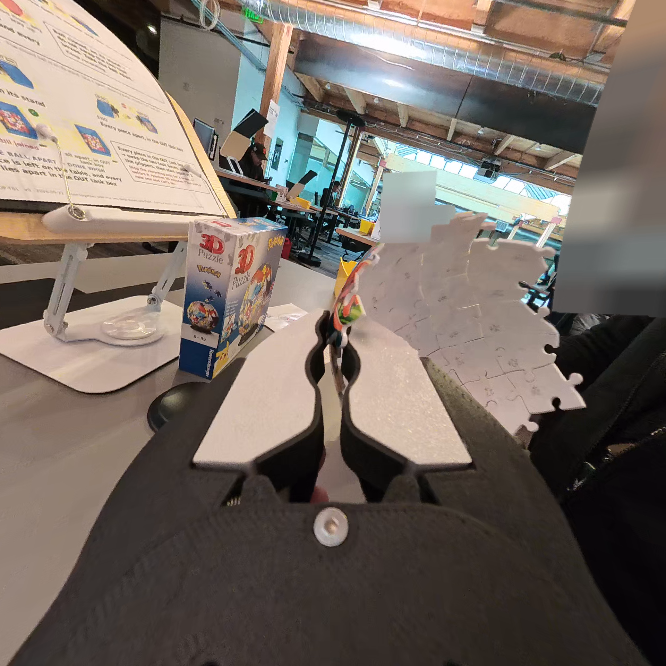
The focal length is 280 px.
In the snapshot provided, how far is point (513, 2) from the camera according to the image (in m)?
2.510

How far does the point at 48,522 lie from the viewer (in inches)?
7.63

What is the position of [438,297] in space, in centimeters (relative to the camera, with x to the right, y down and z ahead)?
(6.6, -2.2, 17.4)

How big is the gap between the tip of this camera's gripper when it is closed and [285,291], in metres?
0.631

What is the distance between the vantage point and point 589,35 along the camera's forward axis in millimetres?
2979

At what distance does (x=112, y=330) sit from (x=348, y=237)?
5.905 feet

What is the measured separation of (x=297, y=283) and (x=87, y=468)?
67.5cm

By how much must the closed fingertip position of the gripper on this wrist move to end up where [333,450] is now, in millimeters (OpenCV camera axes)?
(0, 148, 185)

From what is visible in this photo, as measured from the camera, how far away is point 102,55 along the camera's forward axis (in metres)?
0.338

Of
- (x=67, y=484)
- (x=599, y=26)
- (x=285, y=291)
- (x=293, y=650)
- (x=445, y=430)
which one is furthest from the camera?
(x=599, y=26)

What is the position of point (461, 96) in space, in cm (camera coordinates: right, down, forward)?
(166.9, -307.8, 363.8)

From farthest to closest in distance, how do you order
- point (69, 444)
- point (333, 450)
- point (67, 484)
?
point (333, 450) > point (69, 444) > point (67, 484)

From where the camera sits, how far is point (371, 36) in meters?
3.216

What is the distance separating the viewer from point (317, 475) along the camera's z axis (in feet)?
0.942

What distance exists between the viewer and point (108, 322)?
1.263 feet

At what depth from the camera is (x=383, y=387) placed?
8.2 centimetres

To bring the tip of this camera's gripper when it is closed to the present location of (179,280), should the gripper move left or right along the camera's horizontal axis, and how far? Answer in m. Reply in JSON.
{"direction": "left", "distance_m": 0.339}

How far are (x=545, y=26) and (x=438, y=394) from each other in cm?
506.1

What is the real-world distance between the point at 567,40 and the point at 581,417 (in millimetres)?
4928

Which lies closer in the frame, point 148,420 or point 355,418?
point 355,418

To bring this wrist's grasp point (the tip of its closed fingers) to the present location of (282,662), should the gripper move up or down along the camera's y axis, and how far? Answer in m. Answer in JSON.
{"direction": "down", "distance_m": 0.053}

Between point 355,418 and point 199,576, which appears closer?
point 199,576

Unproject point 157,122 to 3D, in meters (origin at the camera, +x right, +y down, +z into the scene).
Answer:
(-0.238, -0.285, 0.378)

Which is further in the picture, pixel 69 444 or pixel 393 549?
pixel 69 444

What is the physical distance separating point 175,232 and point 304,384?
342 millimetres

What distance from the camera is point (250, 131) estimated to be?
2.521m

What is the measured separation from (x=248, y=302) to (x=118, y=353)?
171 millimetres
